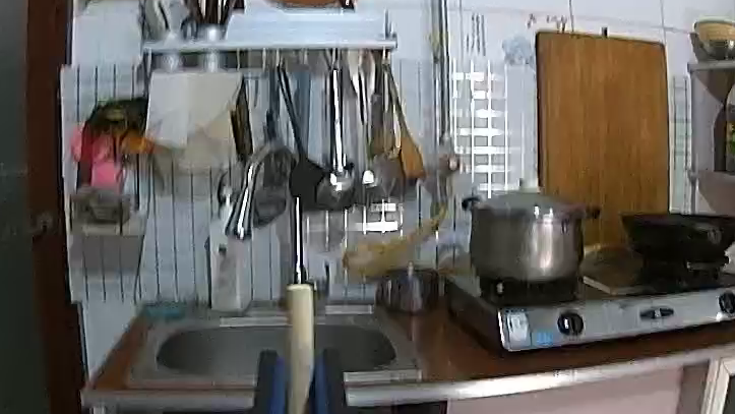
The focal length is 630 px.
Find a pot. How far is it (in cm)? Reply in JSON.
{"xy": [527, 235], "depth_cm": 116.8}
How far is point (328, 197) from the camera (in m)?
1.404
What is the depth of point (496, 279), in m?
1.226
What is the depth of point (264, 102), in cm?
146.8
